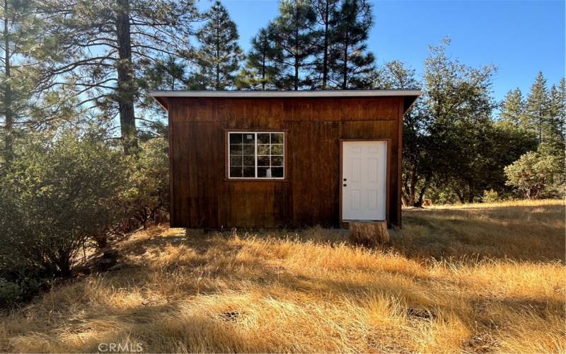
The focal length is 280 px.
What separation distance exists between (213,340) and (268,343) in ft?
1.51

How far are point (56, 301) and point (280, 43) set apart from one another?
13.5 metres

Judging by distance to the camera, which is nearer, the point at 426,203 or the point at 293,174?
the point at 293,174

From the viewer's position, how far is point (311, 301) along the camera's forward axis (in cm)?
291

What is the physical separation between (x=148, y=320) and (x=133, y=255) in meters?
3.17

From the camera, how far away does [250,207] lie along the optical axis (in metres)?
6.70

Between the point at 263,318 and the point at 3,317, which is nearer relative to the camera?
the point at 263,318

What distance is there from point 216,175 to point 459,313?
17.6 ft

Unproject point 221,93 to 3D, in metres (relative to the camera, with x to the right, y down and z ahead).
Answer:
(-1.43, -1.92, 6.39)

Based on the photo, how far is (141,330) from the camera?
2455mm

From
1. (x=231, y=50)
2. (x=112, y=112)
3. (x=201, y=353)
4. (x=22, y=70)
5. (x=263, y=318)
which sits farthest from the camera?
(x=231, y=50)

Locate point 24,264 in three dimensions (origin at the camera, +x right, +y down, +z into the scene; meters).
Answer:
(-3.81, 1.29, 4.08)

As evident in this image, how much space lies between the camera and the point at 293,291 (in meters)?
3.14

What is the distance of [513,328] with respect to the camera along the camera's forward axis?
7.84 feet

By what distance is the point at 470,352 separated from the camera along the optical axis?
2.17 m

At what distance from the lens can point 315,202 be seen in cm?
666

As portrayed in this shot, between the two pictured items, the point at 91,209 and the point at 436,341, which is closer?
the point at 436,341

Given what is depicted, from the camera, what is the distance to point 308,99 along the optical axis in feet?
21.4

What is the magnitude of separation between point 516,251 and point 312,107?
480cm

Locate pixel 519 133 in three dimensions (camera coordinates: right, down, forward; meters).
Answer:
(17.44, -3.21, 20.39)

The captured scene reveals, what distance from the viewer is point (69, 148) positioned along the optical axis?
15.3ft

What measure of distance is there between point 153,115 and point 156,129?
2.13ft

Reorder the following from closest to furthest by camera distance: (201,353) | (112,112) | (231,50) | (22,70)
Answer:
(201,353) < (22,70) < (112,112) < (231,50)
